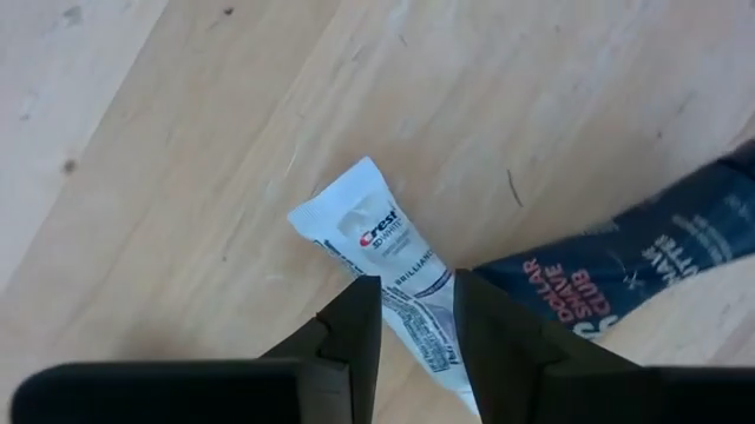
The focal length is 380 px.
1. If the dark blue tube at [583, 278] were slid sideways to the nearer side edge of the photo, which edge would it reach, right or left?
right
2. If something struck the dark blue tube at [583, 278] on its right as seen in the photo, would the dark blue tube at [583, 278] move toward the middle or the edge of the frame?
the middle
